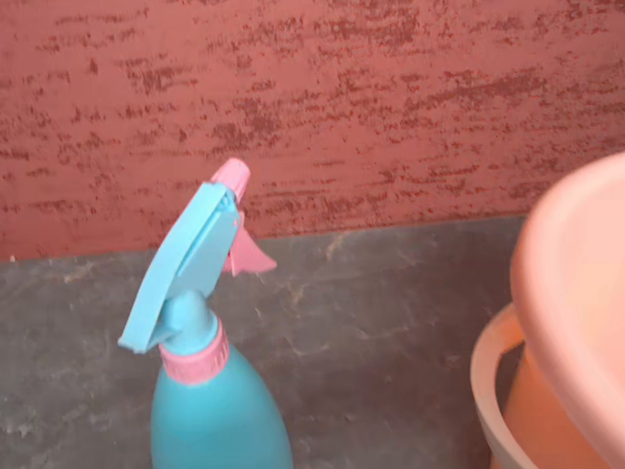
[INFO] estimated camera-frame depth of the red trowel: not in the image
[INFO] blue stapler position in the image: no blue stapler in view
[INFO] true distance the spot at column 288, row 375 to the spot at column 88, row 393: 6.5 inches
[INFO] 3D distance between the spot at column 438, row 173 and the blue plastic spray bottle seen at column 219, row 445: 14.8 inches
